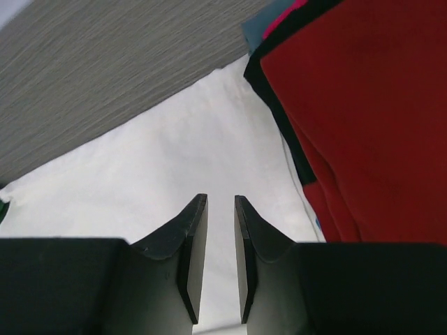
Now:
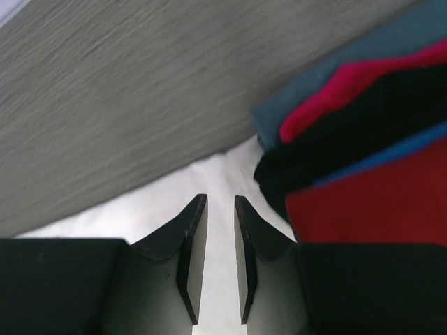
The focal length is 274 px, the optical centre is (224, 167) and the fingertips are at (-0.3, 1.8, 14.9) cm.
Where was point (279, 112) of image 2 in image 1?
[263, 22]
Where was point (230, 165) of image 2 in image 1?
[226, 76]
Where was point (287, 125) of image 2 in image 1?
[268, 31]
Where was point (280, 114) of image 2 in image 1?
[263, 23]
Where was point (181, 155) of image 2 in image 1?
[189, 74]
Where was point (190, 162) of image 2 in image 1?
[195, 79]
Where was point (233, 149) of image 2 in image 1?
[230, 64]
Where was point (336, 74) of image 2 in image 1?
out of view
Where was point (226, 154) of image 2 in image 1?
[224, 68]
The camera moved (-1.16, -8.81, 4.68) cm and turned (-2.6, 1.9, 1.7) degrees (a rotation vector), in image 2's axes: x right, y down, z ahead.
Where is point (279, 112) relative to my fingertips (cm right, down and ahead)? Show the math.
In image 1: (263, 22)
Lens distortion: small
Corrected for the turn = (263, 22) rotated by (2.6, -1.9, -1.7) degrees = (250, 5)
Shift in y = 5 - 112 = -107 px
Pixels from centre = 5 - 167 = -162 px
Depth = (focal length * move down - pixels from centre * move ahead) / shift = (274 * (-8.81) - (-162) * 4.68) / (-107) = (-2413.94 - (-758.16)) / (-107) = -1655.78 / (-107) = 15.5 cm
Right of the camera = (x - centre x) * depth / focal length = (279 - 224) * 15.5 / 274 = 3.1 cm
Down from the camera = (y - centre y) * depth / focal length = (112 - 167) * 15.5 / 274 = -3.1 cm
From the fingertips = (right, down, depth) - fingertips = (3.1, -3.1, 15.5) - (-0.3, 1.8, 14.9) = (3.4, -4.9, 0.6) cm
Would the fingertips close on that exact spot? no
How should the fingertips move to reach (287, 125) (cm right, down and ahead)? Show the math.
In image 1: (268, 31)
Lens distortion: small
Corrected for the turn = (268, 31) rotated by (2.6, -1.9, -1.7) degrees = (255, 15)
Shift in y = 15 - 125 = -110 px
Pixels from centre = 15 - 167 = -152 px
Depth = (focal length * move down - pixels from centre * move ahead) / shift = (274 * (-8.81) - (-152) * 4.68) / (-110) = (-2413.94 - (-711.36)) / (-110) = -1702.58 / (-110) = 15.5 cm
Right of the camera = (x - centre x) * depth / focal length = (287 - 224) * 15.5 / 274 = 3.6 cm
Down from the camera = (y - centre y) * depth / focal length = (125 - 167) * 15.5 / 274 = -2.4 cm
From the fingertips = (right, down, depth) - fingertips = (3.6, -2.4, 15.5) - (-0.3, 1.8, 14.9) = (3.9, -4.2, 0.6) cm
Would the fingertips close on that exact spot? no
